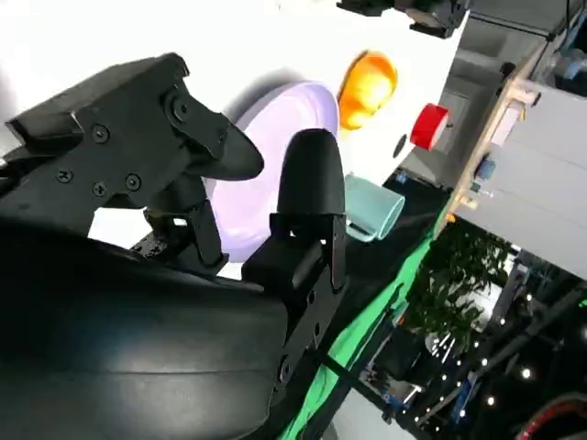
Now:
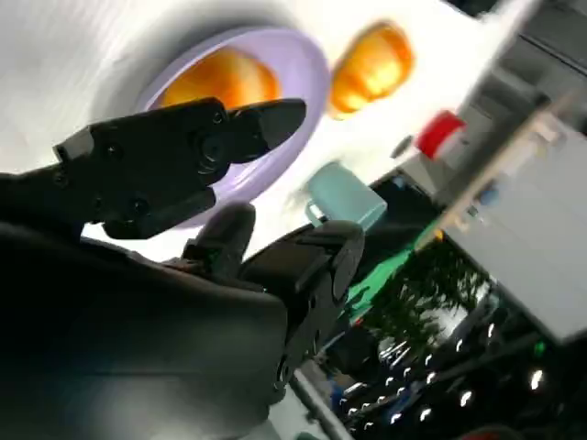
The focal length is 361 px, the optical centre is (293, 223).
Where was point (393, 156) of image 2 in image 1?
[394, 156]
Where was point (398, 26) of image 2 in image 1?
[376, 51]
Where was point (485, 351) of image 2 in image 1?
[531, 322]
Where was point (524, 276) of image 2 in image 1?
[545, 236]
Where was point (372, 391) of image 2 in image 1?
[430, 395]
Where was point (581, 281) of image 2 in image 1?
out of view
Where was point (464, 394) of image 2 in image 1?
[523, 372]
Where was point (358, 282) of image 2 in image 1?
[393, 280]
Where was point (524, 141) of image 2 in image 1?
[504, 110]
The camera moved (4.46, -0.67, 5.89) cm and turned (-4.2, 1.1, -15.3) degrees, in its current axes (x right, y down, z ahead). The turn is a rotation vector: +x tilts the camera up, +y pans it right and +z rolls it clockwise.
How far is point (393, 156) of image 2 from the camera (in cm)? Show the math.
In image 1: (394, 156)
Lens distortion: small
With the camera's turn undone = (394, 156) rotated by (4.2, -1.1, 15.3) degrees = (406, 158)
Shift in x = 406 - 393 = 13 px
Pixels from centre = 406 - 293 = 113 px
Depth = (focal length × move right - pixels from centre × move ahead) / shift = (361 × 4.46 - 113 × 5.89) / 13 = (1610.06 - 665.57) / 13 = 944.49 / 13 = 72.7 cm
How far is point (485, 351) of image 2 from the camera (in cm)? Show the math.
In image 1: (531, 322)
Lens distortion: small
With the camera's turn undone = (531, 322) rotated by (4.2, -1.1, 15.3) degrees = (486, 349)
Shift in y = 349 - 351 = -2 px, too small to triangulate
Estimated depth ≈ 471.9 cm
